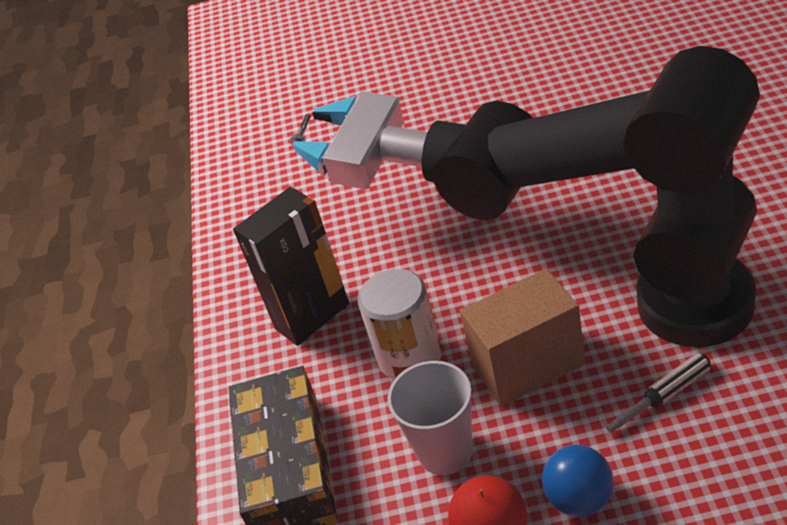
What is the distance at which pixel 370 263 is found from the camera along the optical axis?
1.29 m

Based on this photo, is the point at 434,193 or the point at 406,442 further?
the point at 434,193

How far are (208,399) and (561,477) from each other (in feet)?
1.44

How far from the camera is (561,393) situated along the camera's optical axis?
1.09 meters

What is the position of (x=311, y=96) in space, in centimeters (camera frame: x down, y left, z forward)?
(-25.3, 12.4, 157.2)

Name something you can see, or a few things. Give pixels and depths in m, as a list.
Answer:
- ball (578, 481): 0.942 m
- bolt (301, 130): 1.270 m

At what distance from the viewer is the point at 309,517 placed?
3.333ft

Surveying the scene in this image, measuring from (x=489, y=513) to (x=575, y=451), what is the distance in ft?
0.33

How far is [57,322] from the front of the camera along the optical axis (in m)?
2.67

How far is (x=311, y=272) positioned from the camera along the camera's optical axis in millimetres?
1173

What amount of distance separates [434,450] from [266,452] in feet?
0.56

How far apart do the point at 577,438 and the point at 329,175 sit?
426mm

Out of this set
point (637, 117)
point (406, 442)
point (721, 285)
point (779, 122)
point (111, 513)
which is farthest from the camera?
point (111, 513)

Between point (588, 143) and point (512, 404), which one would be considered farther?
point (512, 404)

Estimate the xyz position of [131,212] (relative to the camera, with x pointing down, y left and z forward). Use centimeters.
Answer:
(-14.1, 74.6, 293.6)

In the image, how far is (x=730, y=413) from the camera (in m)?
1.03

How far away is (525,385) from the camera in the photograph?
3.569 ft

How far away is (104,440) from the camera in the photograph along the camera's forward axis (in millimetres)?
2359
